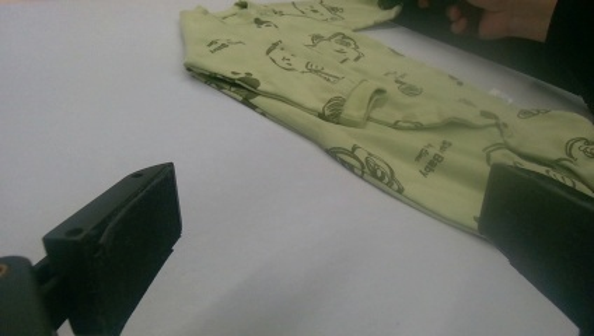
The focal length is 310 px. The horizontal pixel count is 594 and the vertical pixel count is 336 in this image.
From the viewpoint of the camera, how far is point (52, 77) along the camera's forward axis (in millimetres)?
219

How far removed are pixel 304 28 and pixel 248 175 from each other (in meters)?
0.272

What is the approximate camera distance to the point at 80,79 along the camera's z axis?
0.224 m

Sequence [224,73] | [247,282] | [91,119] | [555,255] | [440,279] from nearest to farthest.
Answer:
[555,255], [247,282], [440,279], [91,119], [224,73]

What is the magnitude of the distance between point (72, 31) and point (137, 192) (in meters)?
0.297

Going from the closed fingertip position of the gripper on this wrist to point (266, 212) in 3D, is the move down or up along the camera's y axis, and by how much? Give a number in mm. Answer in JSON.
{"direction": "down", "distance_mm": 22}

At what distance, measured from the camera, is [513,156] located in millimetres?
237

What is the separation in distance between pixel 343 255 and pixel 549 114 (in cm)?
28.0

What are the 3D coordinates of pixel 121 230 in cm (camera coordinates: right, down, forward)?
(-3.7, 1.3, 6.4)

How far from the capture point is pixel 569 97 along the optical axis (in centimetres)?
38.6

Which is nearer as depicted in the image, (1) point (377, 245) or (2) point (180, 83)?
(1) point (377, 245)

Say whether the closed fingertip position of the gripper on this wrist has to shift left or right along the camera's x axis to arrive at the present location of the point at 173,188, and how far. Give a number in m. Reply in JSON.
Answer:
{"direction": "left", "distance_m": 0.045}

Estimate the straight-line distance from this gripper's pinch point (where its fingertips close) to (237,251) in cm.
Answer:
6.4

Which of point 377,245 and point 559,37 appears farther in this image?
point 559,37

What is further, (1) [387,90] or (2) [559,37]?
(2) [559,37]

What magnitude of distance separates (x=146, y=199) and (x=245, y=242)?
8.3 cm

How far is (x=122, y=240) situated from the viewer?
0.210 feet

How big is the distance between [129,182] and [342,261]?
0.109 meters

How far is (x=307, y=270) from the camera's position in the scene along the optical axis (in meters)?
0.145

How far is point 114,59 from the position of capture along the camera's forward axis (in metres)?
0.255

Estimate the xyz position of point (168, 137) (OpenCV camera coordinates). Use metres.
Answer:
(-0.082, -0.020, 0.195)

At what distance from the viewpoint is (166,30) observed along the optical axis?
12.47 inches

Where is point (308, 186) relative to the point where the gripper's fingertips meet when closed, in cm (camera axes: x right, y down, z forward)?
(-0.3, 0.9, 7.4)

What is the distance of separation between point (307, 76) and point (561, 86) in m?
0.366

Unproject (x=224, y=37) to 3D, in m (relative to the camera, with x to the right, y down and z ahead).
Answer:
(-0.071, -0.129, 0.298)

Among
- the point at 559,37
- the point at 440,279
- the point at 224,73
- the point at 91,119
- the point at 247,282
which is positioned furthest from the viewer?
the point at 559,37

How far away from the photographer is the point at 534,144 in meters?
0.251
